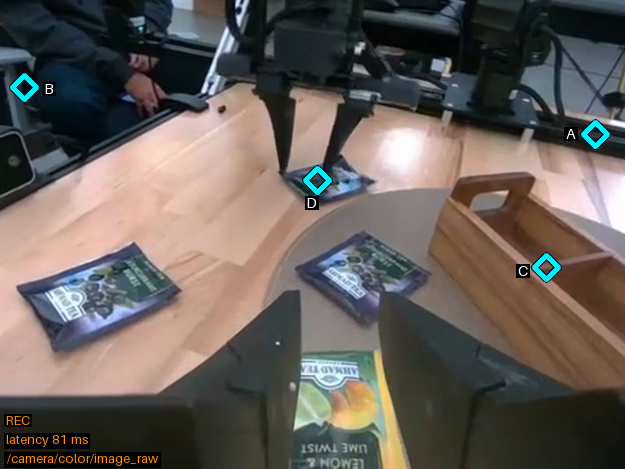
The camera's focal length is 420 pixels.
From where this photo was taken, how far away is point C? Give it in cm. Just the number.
25.1
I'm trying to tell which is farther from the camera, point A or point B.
point B
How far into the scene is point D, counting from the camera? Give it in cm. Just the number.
40.5
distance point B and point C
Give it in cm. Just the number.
154.9
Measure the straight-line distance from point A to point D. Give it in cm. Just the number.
41.4
